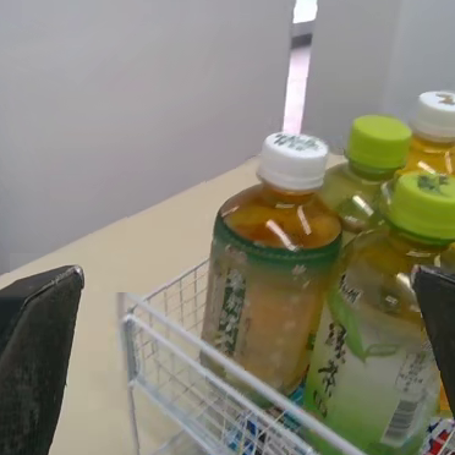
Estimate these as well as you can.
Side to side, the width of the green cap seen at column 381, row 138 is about 3 cm.
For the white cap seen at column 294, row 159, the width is 3 cm.
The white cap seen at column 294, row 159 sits 21 cm from the camera.
